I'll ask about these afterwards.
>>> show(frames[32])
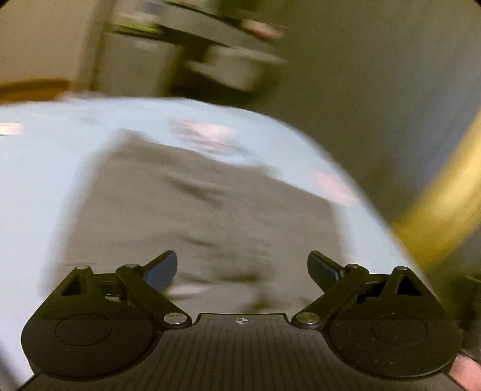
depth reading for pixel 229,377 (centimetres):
4.0
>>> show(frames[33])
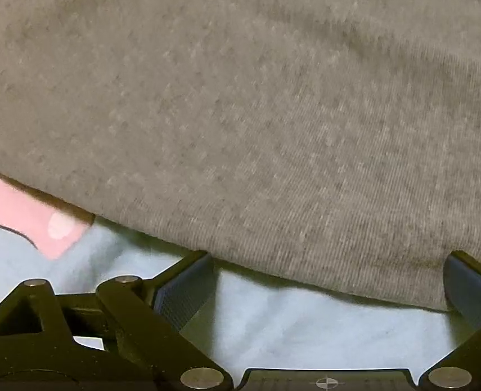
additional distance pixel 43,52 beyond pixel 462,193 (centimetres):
6.4
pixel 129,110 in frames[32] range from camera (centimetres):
37.6
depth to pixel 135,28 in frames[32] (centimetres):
97.6
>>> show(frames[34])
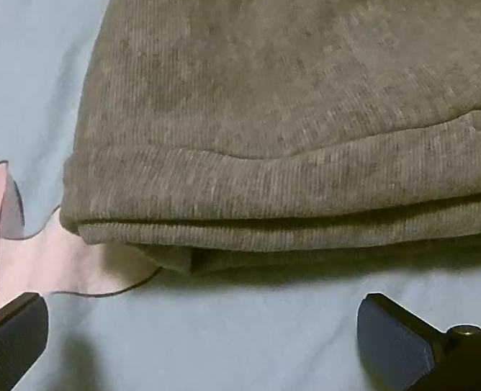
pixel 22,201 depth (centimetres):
18.8
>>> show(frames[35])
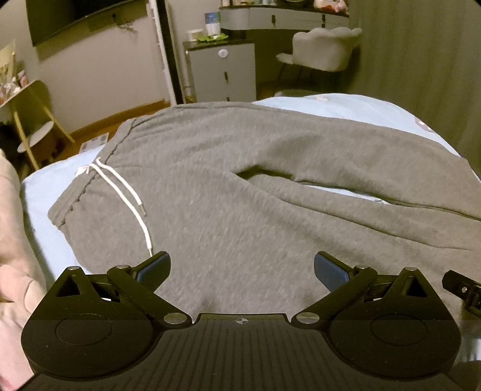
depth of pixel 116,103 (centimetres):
145.0
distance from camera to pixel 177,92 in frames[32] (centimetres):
138.5
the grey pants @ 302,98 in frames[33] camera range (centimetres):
17.7
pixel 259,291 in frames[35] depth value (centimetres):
23.1
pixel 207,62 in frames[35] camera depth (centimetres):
111.3
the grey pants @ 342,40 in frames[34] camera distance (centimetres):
17.6
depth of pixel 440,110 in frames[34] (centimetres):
14.5
